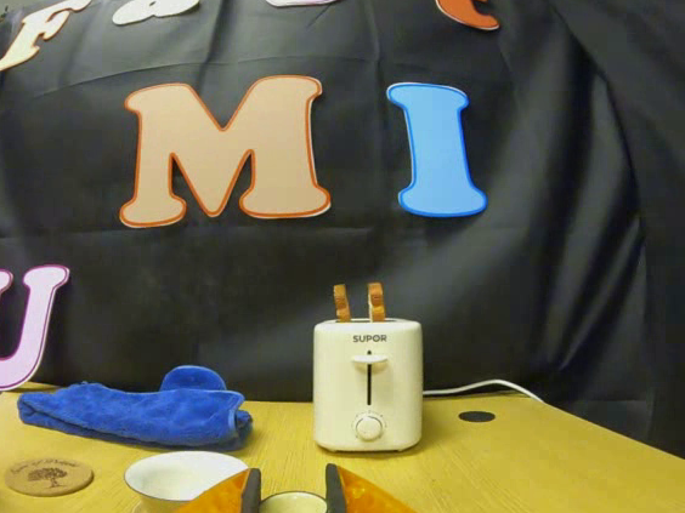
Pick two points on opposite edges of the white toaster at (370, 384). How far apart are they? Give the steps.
Actual span: about 12.4 cm
Endpoints: (313, 384), (422, 384)
Span in pixels = 422 - 313 = 109 px
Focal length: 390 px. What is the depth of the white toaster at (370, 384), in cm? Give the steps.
Distance from the camera = focal length * actual span / span in pixels = 390 * 12.4 / 109 = 44.4 cm
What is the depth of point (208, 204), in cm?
66.9
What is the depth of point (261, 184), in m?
0.67
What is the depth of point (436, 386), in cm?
66.4
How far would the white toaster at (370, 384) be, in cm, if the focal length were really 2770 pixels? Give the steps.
Distance from the camera = focal length * actual span / span in pixels = 2770 * 12.4 / 109 = 315.1 cm
